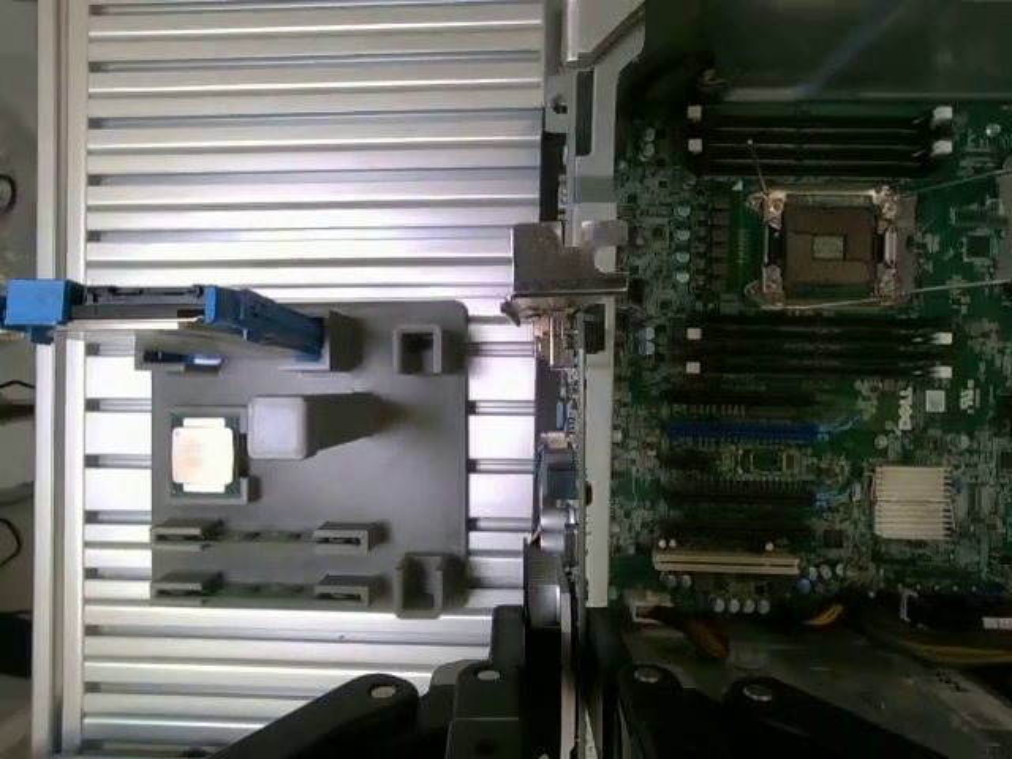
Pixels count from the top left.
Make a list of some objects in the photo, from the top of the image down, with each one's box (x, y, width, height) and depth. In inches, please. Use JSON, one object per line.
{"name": "green computer motherboard", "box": [610, 104, 402, 511], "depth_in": 15.1}
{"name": "gray plastic tray", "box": [152, 302, 316, 315], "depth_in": 16.2}
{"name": "white plastic cube", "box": [248, 397, 67, 63], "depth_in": 10.9}

